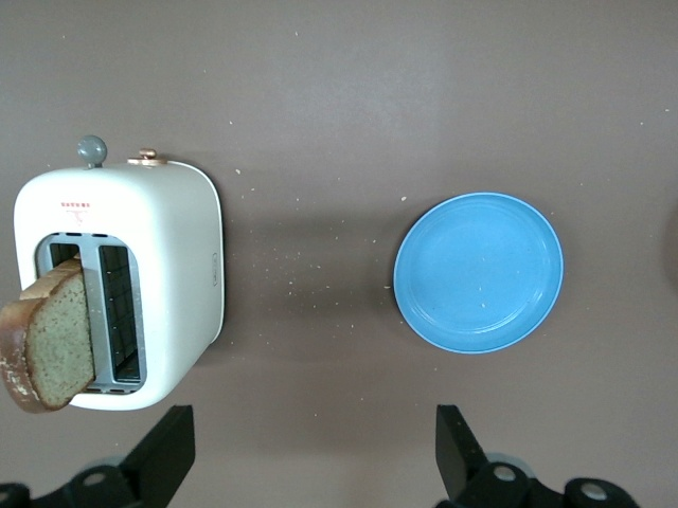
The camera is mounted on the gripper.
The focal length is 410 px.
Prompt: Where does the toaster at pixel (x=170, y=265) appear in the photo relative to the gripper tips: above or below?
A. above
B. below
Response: A

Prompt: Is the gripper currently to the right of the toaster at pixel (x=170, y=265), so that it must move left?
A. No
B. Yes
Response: B

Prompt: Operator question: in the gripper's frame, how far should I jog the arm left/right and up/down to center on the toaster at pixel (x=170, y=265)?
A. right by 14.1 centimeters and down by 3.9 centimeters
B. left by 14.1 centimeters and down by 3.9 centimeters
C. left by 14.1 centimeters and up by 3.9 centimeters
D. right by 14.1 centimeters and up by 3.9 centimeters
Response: C

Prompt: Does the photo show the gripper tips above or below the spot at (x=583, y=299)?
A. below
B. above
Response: A

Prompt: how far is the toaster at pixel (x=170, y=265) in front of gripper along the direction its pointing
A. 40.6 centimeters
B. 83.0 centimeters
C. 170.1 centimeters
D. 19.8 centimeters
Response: D

